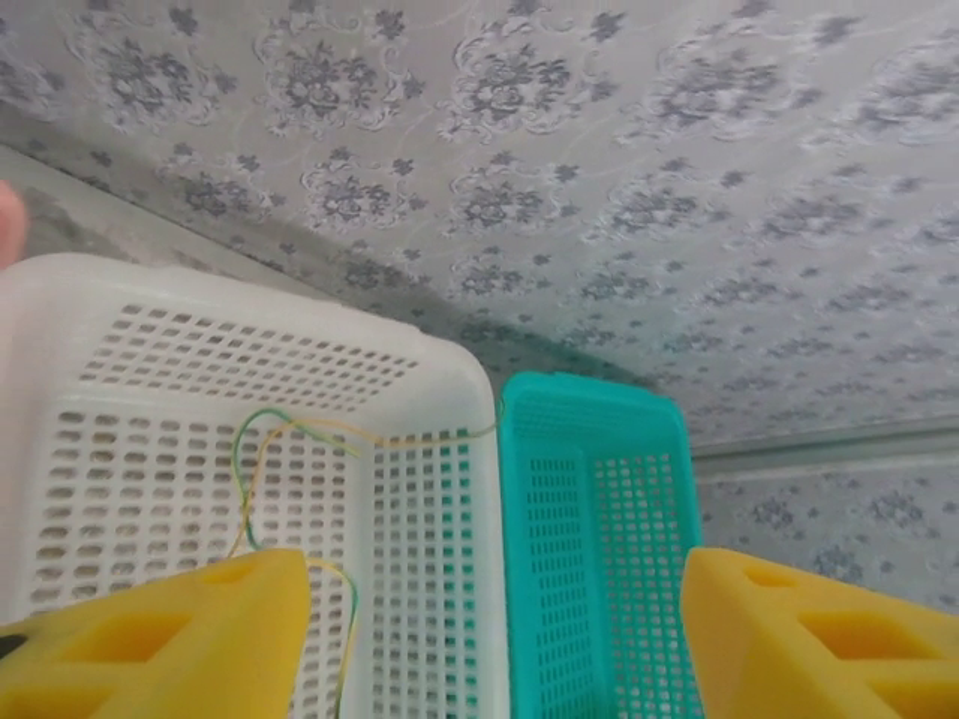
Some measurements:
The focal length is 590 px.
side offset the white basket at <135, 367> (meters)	left by 0.184
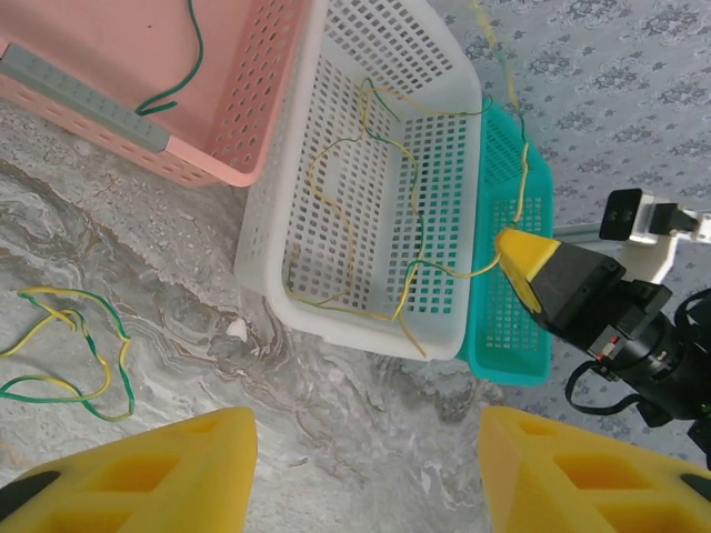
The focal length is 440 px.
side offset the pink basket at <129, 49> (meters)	left by 0.175
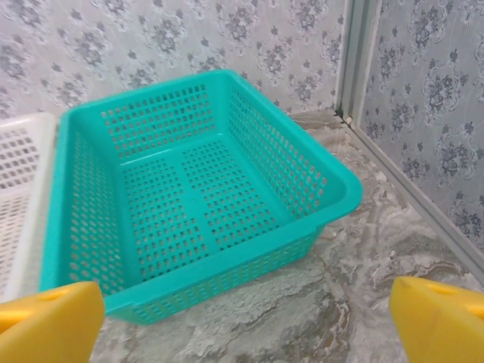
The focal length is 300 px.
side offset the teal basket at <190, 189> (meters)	left by 0.075
